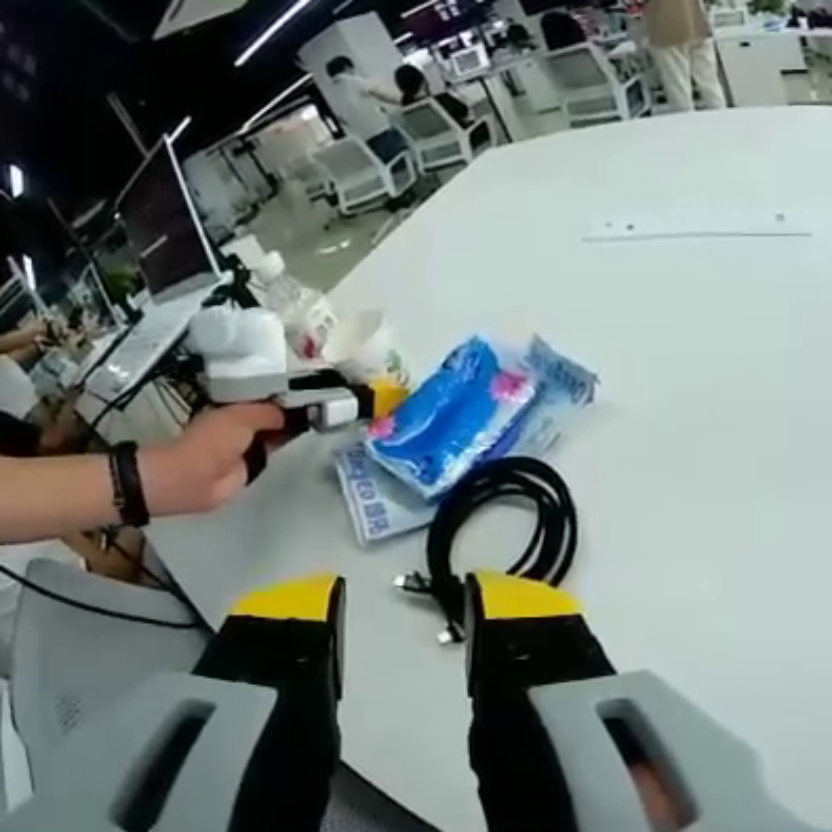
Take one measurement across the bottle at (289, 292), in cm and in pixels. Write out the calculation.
Actual size ≈ 10.9 cm
Endpoints: (265, 255), (324, 347)
Size in pixels = √((324 − 265)² + (347 − 255)²) = 109 px
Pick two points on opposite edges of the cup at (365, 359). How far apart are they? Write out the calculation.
Actual size ≈ 5.6 cm
Endpoints: (339, 371), (395, 346)
Size in pixels = √((395 − 339)² + (371 − 346)²) = 61 px
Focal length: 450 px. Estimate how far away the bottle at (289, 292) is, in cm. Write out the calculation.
Distance from the camera = focal length × actual size ÷ size in pixels = 450 × 10.9 ÷ 109 = 45.0 cm
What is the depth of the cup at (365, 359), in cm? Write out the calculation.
Distance from the camera = focal length × actual size ÷ size in pixels = 450 × 5.6 ÷ 61 = 41.3 cm
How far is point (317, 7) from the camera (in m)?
4.120
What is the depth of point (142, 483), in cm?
27.5
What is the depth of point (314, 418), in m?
0.352
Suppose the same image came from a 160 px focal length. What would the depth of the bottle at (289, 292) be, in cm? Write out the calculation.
Distance from the camera = focal length × actual size ÷ size in pixels = 160 × 10.9 ÷ 109 = 16.0 cm
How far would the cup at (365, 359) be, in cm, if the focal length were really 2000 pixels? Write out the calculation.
Distance from the camera = focal length × actual size ÷ size in pixels = 2000 × 5.6 ÷ 61 = 183.6 cm
